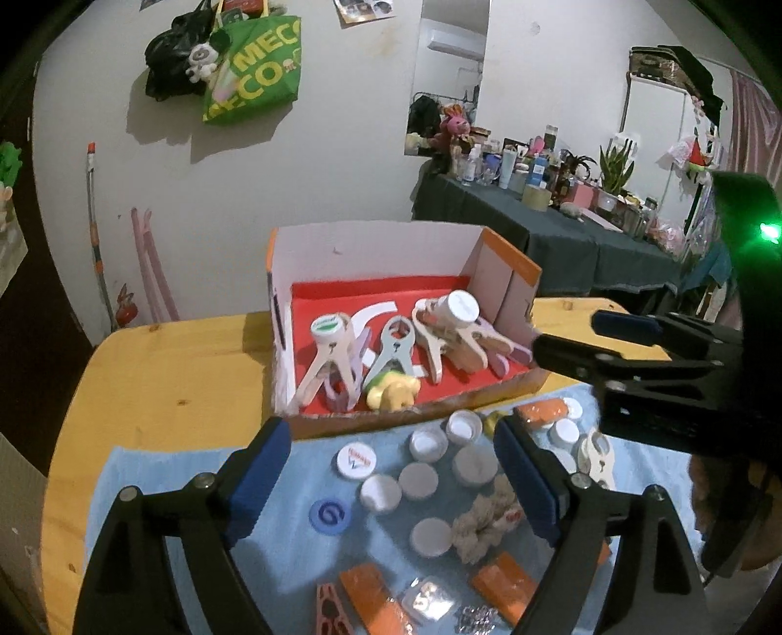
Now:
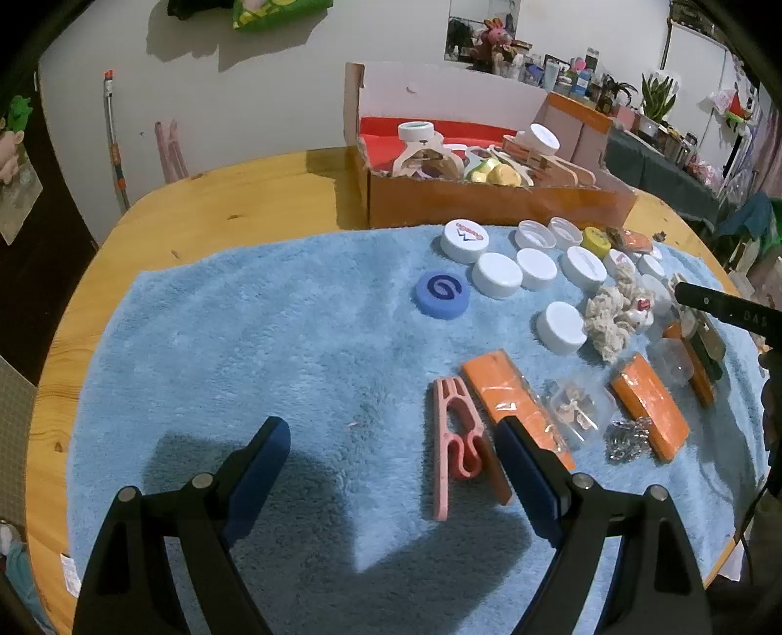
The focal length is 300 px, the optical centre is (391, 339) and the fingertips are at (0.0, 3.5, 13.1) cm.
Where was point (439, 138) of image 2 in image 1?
[349, 335]
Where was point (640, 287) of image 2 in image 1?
[514, 500]
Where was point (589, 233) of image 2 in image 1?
[491, 420]
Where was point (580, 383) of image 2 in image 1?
[439, 580]
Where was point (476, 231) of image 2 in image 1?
[365, 455]
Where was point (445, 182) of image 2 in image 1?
[335, 418]
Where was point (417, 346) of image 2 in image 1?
[310, 556]
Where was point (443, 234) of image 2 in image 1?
[337, 458]
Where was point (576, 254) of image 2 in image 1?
[466, 458]
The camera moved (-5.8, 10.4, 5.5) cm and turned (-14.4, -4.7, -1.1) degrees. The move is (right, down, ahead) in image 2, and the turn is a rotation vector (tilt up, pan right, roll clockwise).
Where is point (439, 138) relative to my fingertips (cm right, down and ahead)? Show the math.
In image 1: (349, 335)
Lens distortion: too large to triangulate
Depth ≈ 21.8 cm
Right of the camera ≈ 4.2 cm
Down from the camera ≈ -17.6 cm
From the fingertips = (right, down, depth) - fingertips = (4.2, -17.6, 21.8) - (0.0, 3.5, 13.1) = (4.2, -21.1, 8.7) cm
Would the fingertips close on that exact spot? no
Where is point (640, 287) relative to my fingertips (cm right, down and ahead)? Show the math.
In image 1: (514, 500)
Lens distortion: too large to triangulate
Depth ≈ 14.5 cm
Right of the camera ≈ 16.4 cm
Down from the camera ≈ -3.4 cm
From the fingertips = (right, down, depth) - fingertips = (16.4, -3.4, 14.5) - (0.0, 3.5, 13.1) = (16.4, -6.9, 1.4) cm
Would the fingertips close on that exact spot? no
